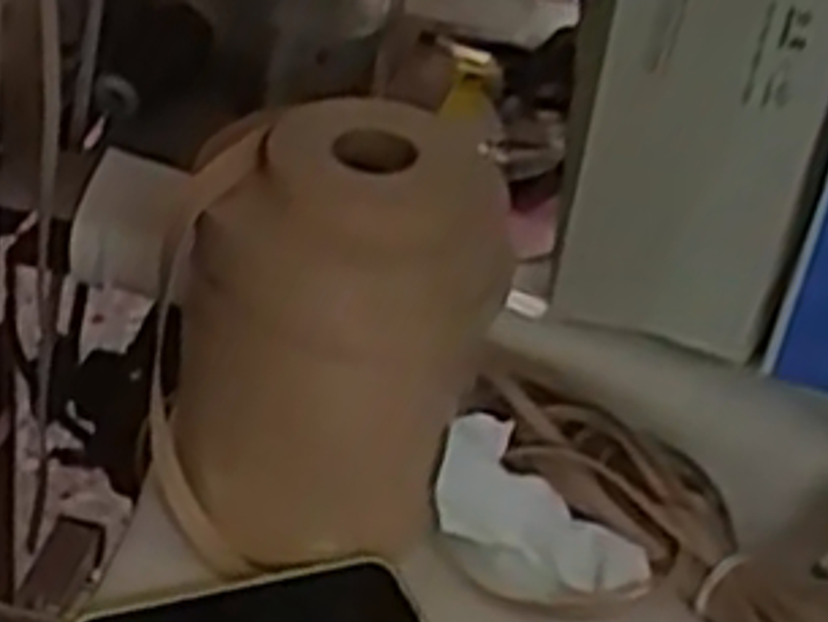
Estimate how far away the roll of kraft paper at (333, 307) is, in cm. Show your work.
Endpoints: (324, 99), (324, 562)
Real span ~ 22.6 cm
Span in pixels = 562 - 99 = 463 px
Focal length ~ 1640 px
Depth = focal length * real span / span in pixels = 1640 * 22.6 / 463 = 80.1 cm
